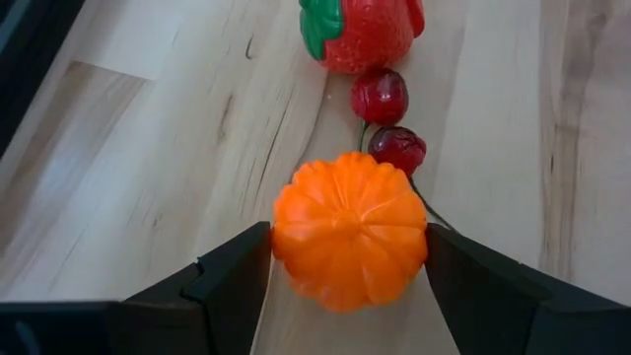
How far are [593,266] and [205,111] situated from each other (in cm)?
16.8

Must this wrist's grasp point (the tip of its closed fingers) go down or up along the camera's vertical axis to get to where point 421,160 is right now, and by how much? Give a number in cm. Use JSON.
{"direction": "up", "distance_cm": 2.7}

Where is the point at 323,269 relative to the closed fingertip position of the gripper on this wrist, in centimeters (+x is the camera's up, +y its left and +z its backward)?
(-0.6, 0.8, 1.9)

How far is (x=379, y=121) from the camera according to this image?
12.6cm

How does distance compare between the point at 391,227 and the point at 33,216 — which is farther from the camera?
the point at 33,216

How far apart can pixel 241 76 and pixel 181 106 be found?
30mm

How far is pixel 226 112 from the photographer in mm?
142

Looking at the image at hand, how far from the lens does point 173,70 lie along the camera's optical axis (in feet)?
0.486

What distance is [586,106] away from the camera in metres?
0.135

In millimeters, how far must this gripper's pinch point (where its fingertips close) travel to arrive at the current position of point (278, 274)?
34

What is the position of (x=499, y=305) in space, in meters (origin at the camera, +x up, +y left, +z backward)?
(-0.027, -0.039, -0.068)

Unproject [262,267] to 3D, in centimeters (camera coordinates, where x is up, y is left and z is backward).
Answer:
(-2.6, 1.6, -9.4)

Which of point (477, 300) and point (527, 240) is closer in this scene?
point (477, 300)

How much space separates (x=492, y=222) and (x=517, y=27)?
9.3 centimetres

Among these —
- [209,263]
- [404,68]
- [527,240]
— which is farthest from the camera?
[404,68]

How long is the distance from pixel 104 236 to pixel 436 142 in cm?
14.3

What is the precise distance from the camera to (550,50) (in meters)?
0.142

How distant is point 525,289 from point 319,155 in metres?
0.089

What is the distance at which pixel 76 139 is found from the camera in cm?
14.2

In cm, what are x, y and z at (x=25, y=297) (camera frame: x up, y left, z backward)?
(-4.6, 11.7, -12.6)

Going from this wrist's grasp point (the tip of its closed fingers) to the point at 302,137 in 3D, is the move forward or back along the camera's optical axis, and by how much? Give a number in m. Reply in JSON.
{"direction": "forward", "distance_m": 0.027}

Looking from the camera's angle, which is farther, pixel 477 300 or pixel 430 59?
pixel 430 59

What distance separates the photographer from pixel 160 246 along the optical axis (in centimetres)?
12.9

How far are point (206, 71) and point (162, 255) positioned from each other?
84mm

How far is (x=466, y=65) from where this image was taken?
0.142 m

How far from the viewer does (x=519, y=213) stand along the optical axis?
0.125m

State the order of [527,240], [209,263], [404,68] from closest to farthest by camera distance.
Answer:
[209,263] → [527,240] → [404,68]
